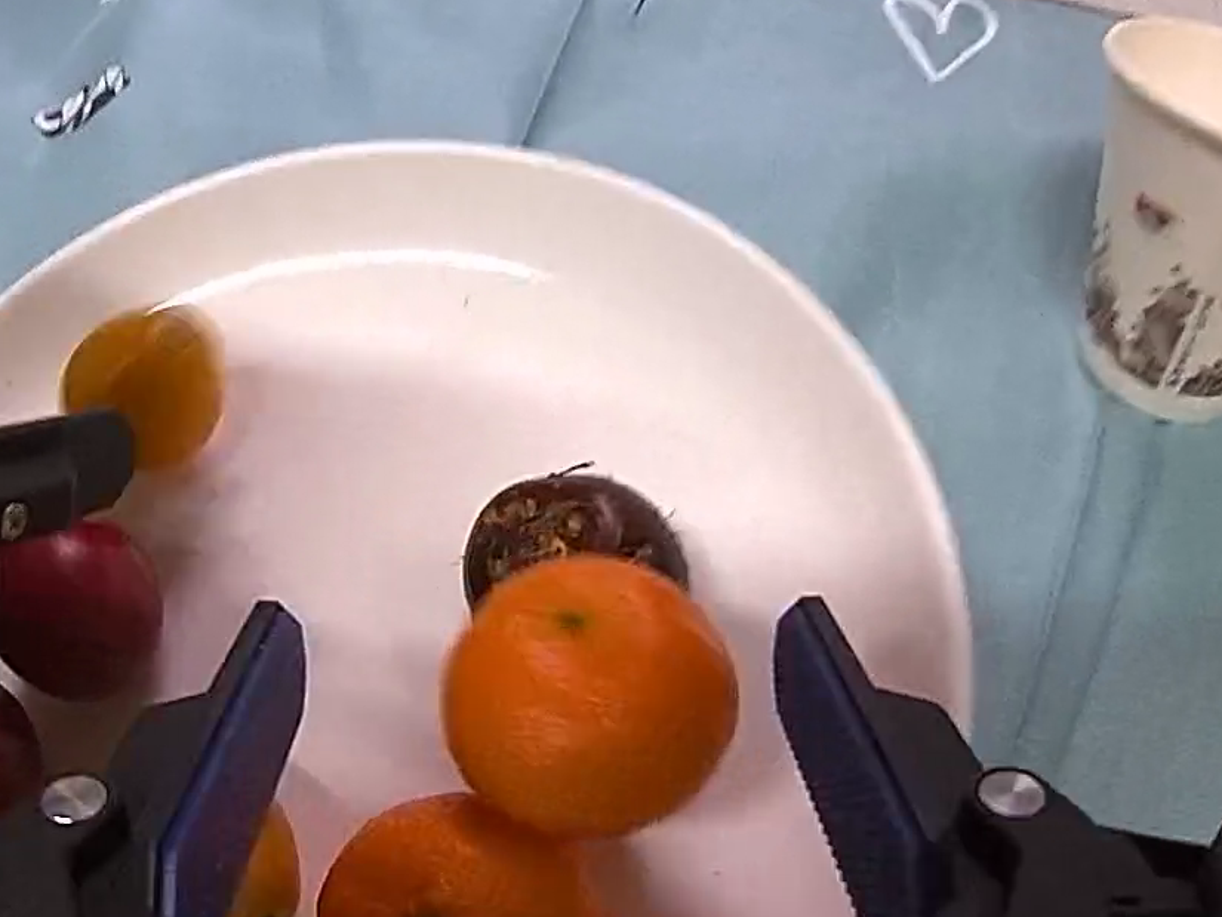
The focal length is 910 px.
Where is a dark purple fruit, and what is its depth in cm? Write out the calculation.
Position in the image: (544, 517)
Edges: (468, 543), (670, 526)
Apparent size = sqrt((670 - 468)^2 + (543 - 526)^2) = 203 px
Real size ≈ 3.8 cm
Depth = focal length * real size / apparent size = 910 * 3.8 / 203 = 17.0 cm
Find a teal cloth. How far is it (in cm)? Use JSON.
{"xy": [1162, 611], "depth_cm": 16.3}
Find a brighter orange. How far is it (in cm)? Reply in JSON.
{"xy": [585, 685], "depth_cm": 11.6}
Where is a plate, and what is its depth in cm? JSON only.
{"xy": [437, 323], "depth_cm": 22.0}
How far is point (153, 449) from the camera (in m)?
0.190
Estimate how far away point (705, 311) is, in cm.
19.7
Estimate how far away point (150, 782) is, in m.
0.078
